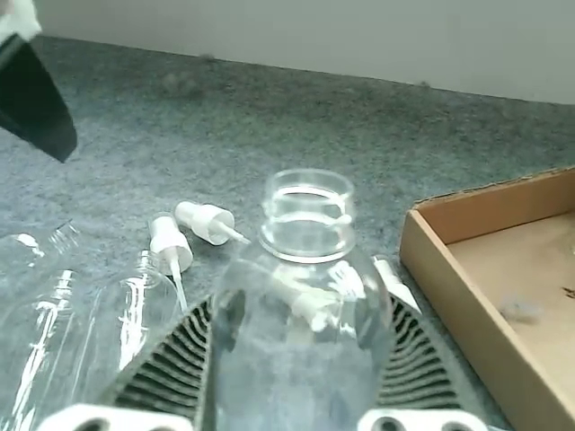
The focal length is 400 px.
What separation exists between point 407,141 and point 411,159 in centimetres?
2.5

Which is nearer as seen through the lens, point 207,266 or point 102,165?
point 207,266

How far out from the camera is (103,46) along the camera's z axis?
1.603 feet

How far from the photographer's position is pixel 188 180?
0.310m

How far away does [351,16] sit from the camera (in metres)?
0.395

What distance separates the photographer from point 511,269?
9.68 inches

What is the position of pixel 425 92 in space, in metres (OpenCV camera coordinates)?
(0.125, -0.122, 0.402)

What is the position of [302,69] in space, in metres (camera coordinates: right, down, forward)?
(0.004, -0.160, 0.442)

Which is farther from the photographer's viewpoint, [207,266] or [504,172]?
[504,172]

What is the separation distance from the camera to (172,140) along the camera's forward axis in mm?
350

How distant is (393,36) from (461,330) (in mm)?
301

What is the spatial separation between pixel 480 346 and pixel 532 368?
0.102ft

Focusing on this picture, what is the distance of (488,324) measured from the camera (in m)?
0.182

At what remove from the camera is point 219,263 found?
0.253m

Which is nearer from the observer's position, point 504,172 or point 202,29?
point 504,172

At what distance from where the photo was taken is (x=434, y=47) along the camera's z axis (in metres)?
0.390

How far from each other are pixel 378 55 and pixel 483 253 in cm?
24.5

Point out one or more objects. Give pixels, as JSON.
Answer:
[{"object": "clear bottle", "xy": [302, 296]}]
